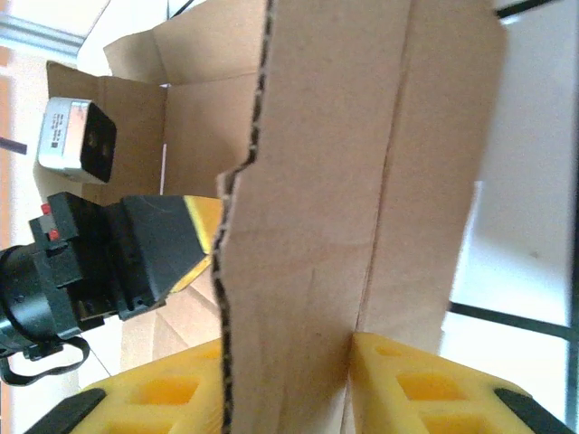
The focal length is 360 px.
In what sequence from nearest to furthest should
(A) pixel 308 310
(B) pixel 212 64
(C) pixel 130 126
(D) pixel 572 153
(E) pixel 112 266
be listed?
(A) pixel 308 310, (D) pixel 572 153, (E) pixel 112 266, (B) pixel 212 64, (C) pixel 130 126

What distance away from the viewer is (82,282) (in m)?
0.17

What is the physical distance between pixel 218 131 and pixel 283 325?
0.674 ft

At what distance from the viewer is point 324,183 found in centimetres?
7.4

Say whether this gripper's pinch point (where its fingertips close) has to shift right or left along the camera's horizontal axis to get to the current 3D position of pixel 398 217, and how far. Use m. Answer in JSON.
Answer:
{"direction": "right", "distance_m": 0.028}

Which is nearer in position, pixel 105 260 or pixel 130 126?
pixel 105 260

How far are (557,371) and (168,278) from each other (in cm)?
16.9

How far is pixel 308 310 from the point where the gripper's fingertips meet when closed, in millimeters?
22

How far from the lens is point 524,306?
11.2cm

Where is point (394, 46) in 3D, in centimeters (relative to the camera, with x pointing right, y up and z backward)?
(2.4, 3.9, -8.0)

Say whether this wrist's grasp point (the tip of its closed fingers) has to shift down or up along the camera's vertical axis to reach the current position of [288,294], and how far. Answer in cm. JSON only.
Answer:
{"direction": "up", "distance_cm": 2.0}

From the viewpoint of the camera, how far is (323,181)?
0.07 meters

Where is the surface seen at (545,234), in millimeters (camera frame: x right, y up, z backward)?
(78, -4, -108)

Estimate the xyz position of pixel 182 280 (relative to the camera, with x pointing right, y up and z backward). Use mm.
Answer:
(-58, -33, -195)

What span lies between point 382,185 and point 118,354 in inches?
18.76

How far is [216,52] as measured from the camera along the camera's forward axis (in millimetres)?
237

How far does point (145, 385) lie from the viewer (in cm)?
6.7

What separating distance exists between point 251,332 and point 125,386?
2.5 centimetres

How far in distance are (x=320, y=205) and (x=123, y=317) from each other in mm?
162

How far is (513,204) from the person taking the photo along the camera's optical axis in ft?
0.38

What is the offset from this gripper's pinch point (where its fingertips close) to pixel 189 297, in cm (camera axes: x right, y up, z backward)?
(-8.0, -2.5, -18.5)

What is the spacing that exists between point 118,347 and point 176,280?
0.34 metres

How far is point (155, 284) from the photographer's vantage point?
0.625ft

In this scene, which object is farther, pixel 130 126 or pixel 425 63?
pixel 130 126

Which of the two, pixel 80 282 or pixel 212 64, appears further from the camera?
pixel 212 64

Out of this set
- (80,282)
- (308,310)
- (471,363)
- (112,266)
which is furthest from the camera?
(112,266)

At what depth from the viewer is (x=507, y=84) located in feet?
0.38
